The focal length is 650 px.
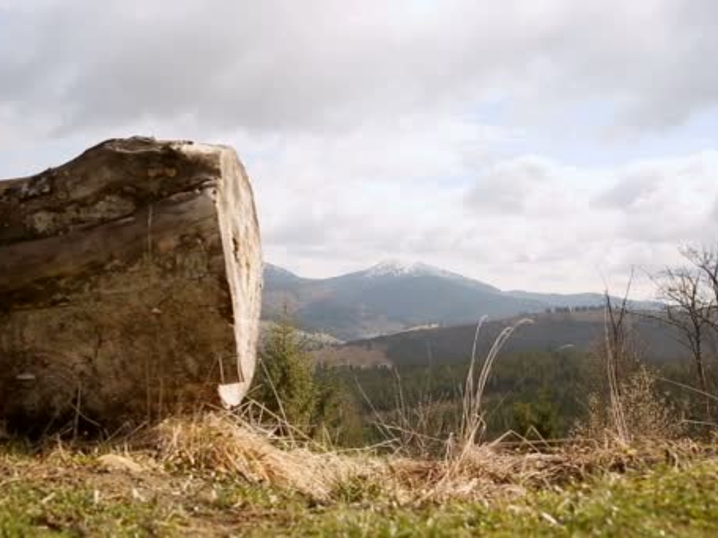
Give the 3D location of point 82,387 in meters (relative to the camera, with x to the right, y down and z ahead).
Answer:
(-2.95, 1.27, 6.71)

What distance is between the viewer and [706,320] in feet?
121

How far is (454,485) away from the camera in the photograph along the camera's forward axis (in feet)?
17.4

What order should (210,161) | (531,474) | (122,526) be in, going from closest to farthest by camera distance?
1. (122,526)
2. (531,474)
3. (210,161)

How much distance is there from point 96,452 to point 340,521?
10.8 feet

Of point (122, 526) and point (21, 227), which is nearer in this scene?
point (122, 526)

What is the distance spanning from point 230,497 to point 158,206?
3.24 meters

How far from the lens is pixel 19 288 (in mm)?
6589

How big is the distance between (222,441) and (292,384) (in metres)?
24.8

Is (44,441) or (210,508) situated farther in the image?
(44,441)

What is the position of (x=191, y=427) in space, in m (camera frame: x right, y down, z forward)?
(-1.70, 1.60, 6.45)

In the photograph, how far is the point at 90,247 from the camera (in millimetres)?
6569

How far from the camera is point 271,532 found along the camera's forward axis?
3.84 metres

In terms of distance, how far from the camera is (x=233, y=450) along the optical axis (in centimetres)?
609

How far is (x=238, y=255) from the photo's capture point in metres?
7.24

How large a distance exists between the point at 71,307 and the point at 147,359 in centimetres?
95

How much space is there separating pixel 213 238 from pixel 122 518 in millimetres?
3074

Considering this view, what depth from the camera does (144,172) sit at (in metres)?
6.79

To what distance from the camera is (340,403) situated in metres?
40.0

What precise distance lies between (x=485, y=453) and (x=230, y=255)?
3179 mm

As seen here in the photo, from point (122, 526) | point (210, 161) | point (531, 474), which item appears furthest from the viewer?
point (210, 161)

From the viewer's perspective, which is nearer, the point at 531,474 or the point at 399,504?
the point at 399,504

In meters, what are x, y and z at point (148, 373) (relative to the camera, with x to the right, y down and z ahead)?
(-2.22, 1.10, 6.67)
